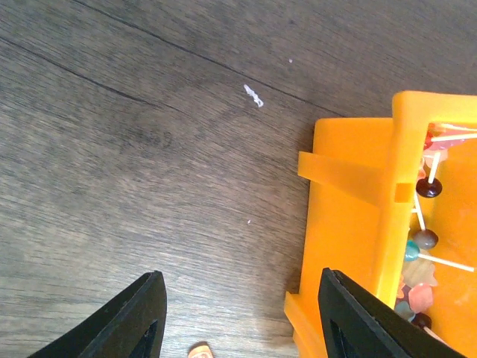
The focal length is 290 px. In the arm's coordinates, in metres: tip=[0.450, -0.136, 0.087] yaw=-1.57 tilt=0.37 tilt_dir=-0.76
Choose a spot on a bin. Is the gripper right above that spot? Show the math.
Bin: at (361, 167)
Spot straight below the gripper: (208, 221)
Error right in the image ≈ 0.052 m
Error up in the image ≈ 0.036 m
Image right, in the arm's axes = (cos(yaw), sin(yaw)) = (cos(-1.57), sin(-1.57)) = (0.001, -1.000)
Image up, in the arm's axes = (-sin(yaw), cos(yaw)) = (1.000, 0.001)
Move = error right × image right + error up × image up = 0.052 × (0.001, -1.000) + 0.036 × (1.000, 0.001) = (0.036, -0.052) m
Target = tip + move = (0.450, -0.136) + (0.036, -0.052) = (0.486, -0.188) m
Length of the move = √(0.036² + (-0.052)²) = 0.063 m
Lined up (within 0.02 m)? 0.063 ≥ 0.02, so no
